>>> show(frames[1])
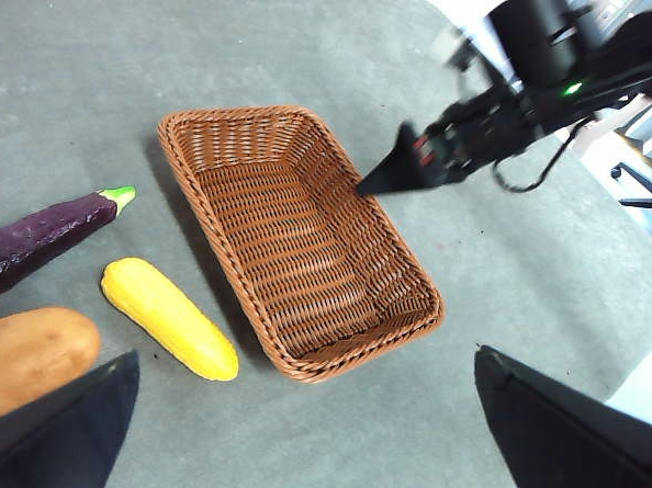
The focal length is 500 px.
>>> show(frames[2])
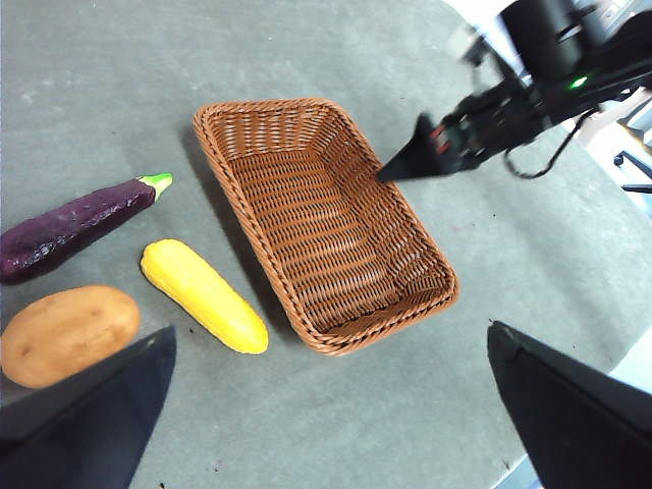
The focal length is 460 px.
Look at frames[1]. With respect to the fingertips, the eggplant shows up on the left side of the frame.
